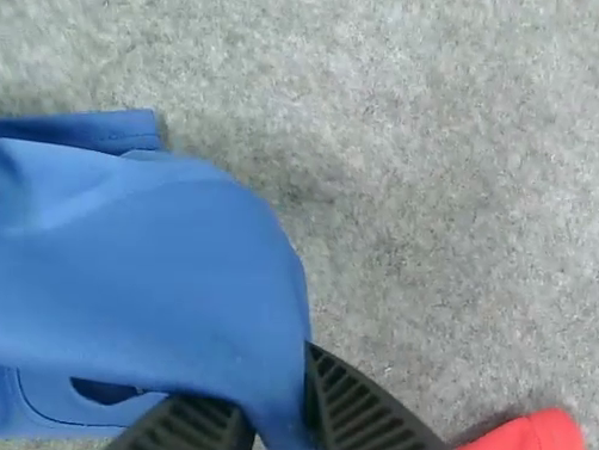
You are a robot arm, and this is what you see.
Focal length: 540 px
how far is the point at 341,230 from the point at 425,232 in real life
Use centimetres.
Answer: The distance is about 4.6 centimeters.
From where this photo was taken, how far away is the point at 341,230 in centimetres?
Answer: The point at 341,230 sits about 25.9 centimeters away.
Say the depth of the point at 537,44. Use centimetres.
Answer: Its depth is about 28.1 centimeters.
How much is the distance from the point at 405,168 to the point at 204,431 in centimetres?
Answer: approx 19.4 centimeters
